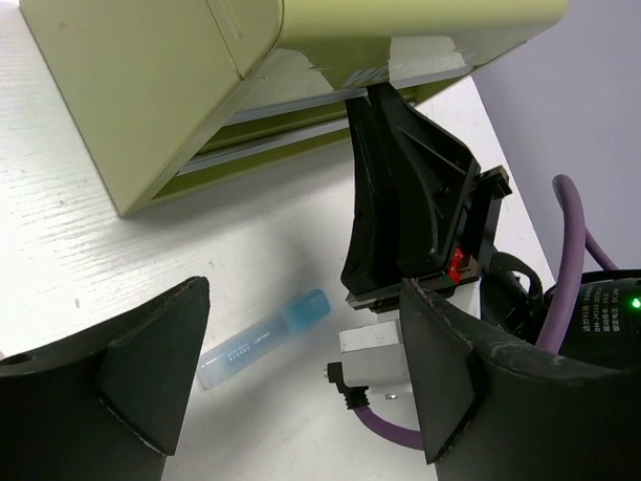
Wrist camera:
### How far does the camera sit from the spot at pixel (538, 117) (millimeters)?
619

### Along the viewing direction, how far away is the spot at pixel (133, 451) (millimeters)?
90

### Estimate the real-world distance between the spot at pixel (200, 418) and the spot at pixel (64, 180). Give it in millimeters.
178

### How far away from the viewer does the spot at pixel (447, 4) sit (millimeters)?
179

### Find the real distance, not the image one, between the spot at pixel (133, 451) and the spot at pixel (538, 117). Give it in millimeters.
687

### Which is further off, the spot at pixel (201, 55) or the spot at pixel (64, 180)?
spot at pixel (64, 180)

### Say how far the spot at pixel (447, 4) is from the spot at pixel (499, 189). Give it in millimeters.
108

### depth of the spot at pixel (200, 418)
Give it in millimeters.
273

